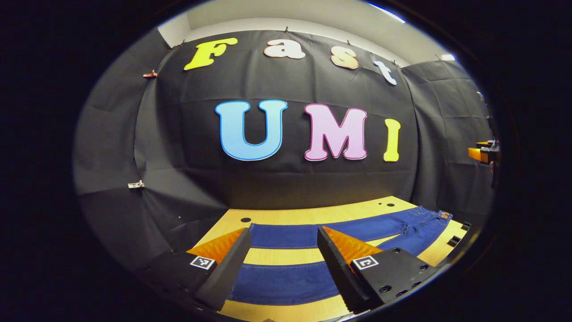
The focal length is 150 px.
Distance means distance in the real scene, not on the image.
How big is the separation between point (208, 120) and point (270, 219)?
2.108ft

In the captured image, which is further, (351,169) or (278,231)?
(351,169)

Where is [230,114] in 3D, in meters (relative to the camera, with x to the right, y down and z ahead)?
(-0.271, -0.276, 0.635)

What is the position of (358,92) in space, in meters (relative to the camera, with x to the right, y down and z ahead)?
(0.457, -0.504, 0.714)

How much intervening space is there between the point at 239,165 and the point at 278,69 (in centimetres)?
65.0

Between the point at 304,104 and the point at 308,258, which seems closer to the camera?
the point at 308,258

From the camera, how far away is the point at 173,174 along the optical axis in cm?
60.7

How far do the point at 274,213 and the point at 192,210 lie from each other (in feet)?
1.524

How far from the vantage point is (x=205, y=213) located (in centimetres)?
67.6

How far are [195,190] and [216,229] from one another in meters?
0.293

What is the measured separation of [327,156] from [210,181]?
0.619 metres

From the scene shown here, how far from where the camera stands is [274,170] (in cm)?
68.5

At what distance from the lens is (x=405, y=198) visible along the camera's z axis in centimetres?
76.9

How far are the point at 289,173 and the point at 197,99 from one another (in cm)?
68.8

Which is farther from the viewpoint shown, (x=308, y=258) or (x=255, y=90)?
(x=255, y=90)

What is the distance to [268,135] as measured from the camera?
2.163 ft

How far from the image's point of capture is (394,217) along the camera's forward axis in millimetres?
518

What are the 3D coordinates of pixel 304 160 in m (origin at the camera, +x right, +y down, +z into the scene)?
(0.090, -0.014, 0.685)

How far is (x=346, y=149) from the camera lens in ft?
2.279

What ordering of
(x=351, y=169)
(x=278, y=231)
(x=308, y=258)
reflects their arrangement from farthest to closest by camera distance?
(x=351, y=169), (x=278, y=231), (x=308, y=258)

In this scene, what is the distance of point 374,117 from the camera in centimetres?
72.6

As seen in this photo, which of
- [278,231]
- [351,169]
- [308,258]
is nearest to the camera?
[308,258]

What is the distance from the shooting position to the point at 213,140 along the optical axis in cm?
63.5
